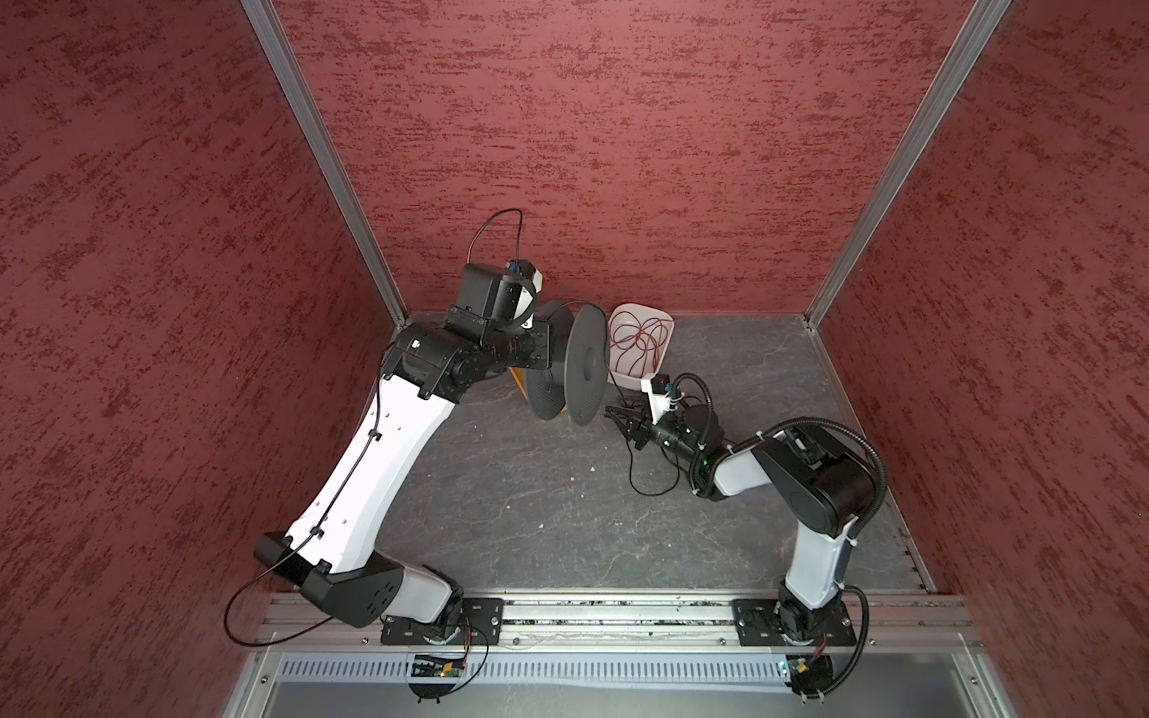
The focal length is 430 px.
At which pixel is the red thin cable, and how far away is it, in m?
(647, 334), 1.178 m
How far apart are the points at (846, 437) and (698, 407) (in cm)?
48.7
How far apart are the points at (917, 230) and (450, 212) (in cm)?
101.0
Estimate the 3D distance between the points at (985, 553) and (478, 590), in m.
0.885
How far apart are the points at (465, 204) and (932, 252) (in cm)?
98.3
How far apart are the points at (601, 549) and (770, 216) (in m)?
0.832
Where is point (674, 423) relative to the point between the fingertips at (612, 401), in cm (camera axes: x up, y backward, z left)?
-3.5, 6.9, -11.4
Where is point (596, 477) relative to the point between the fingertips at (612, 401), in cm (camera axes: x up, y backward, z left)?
-16.8, -4.6, 3.1
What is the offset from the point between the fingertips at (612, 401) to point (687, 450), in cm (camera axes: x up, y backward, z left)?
-7.9, 9.9, -13.2
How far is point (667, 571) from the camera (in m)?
0.817
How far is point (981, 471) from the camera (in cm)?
74.2
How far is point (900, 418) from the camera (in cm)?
93.1
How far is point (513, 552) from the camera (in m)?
0.839
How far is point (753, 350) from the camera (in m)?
1.160
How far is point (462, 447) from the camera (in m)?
0.978
